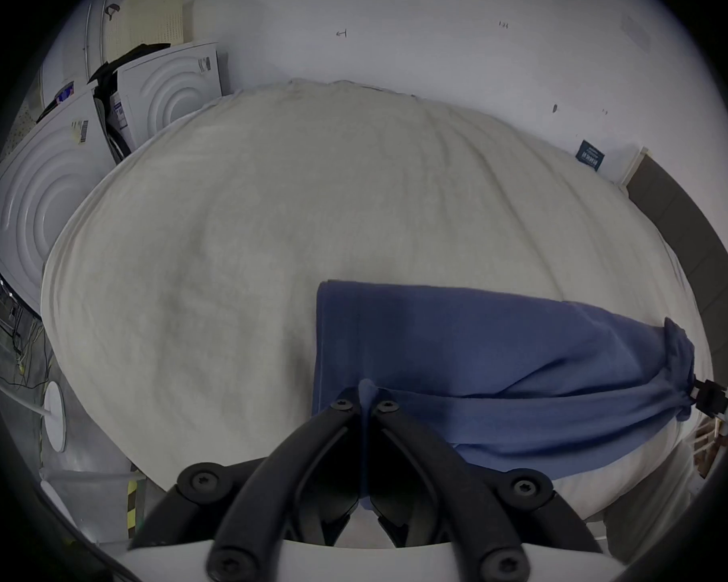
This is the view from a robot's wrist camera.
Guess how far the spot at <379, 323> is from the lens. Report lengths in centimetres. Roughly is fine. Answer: About 14 cm.
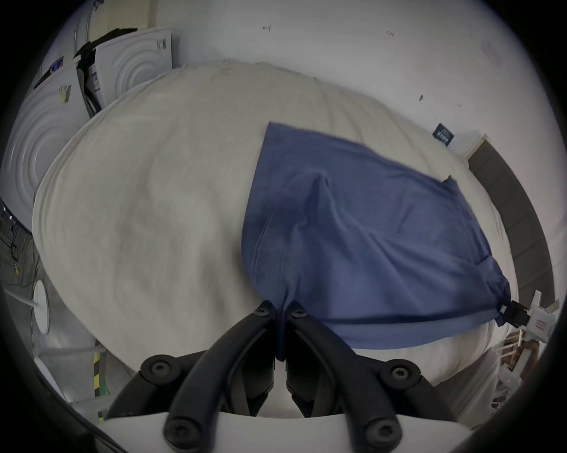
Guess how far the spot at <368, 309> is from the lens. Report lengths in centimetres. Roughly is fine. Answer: About 15 cm.
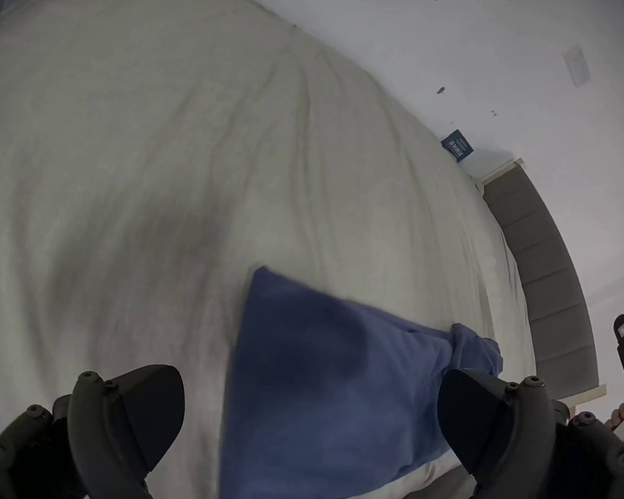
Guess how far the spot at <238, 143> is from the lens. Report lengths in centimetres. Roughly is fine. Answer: About 19 cm.
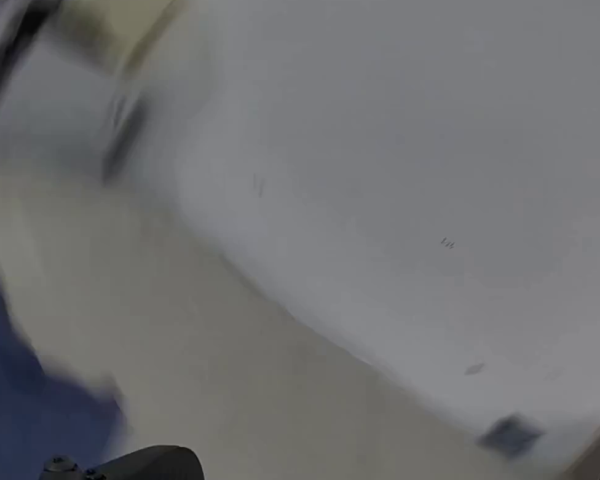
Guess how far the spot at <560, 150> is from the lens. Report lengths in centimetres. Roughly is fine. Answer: About 96 cm.
